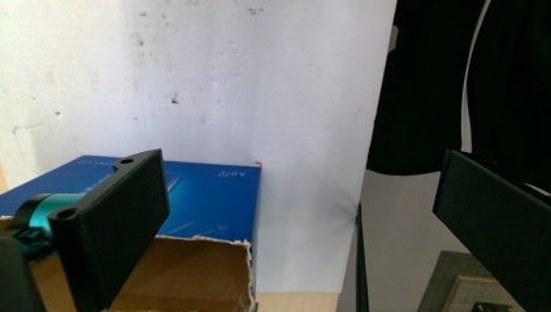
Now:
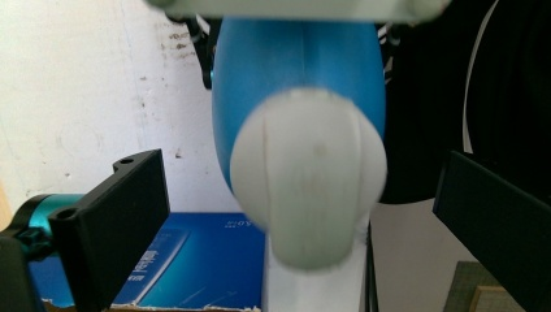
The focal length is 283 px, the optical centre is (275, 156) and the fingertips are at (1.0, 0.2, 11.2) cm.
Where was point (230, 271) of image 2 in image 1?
[222, 210]
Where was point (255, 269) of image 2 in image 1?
[247, 211]
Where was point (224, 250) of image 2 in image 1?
[216, 193]
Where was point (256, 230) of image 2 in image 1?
[249, 180]
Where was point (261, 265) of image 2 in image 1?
[253, 209]
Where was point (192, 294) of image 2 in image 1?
[182, 226]
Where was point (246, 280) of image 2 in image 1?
[237, 218]
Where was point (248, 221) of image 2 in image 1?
[242, 172]
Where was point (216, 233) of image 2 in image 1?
[209, 180]
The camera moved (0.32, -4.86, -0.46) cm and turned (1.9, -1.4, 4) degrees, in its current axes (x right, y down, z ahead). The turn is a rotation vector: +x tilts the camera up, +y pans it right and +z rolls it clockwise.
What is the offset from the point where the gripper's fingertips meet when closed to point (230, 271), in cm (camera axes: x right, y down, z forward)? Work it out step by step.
In image 1: (222, 210)
Lens distortion: small
Corrected for the turn = (222, 210) rotated by (-1.9, 1.4, -4) degrees = (233, 223)
Parallax in y = 223 − 271 = -48 px
Pixels from centre = 223 − 156 = 67 px
Depth = (focal length × move down − pixels from centre × move ahead) / parallax = (283 × (-4.86) − 67 × (-0.46)) / (-48) = (-1375.38 − (-30.82)) / (-48) = -1344.56 / (-48) = 28.0 cm
Right of the camera = (x − centre x) × depth / focal length = (230 − 275) × 28.0 / 283 = -4.5 cm
Down from the camera = (y − centre y) × depth / focal length = (271 − 156) × 28.0 / 283 = 11.4 cm
From the fingertips = (right, down, depth) − fingertips = (-4.5, 11.4, 28.0) − (1.0, 0.2, 11.2) = (-5.5, 11.2, 16.8) cm
Is that point where the fingertips would close? no
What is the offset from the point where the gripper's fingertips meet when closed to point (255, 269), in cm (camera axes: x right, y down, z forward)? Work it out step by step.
In image 1: (247, 211)
Lens distortion: small
Corrected for the turn = (247, 211) rotated by (-1.9, 1.4, -4) degrees = (258, 222)
Parallax in y = 222 − 269 = -47 px
Pixels from centre = 222 − 156 = 66 px
Depth = (focal length × move down − pixels from centre × move ahead) / parallax = (283 × (-4.86) − 66 × (-0.46)) / (-47) = (-1375.38 − (-30.36)) / (-47) = -1345.02 / (-47) = 28.6 cm
Right of the camera ≈ -2.1 cm
Down from the camera ≈ 11.6 cm
From the fingertips = (right, down, depth) − fingertips = (-2.1, 11.6, 28.6) − (1.0, 0.2, 11.2) = (-3.1, 11.4, 17.4) cm
Is that point where the fingertips would close? no
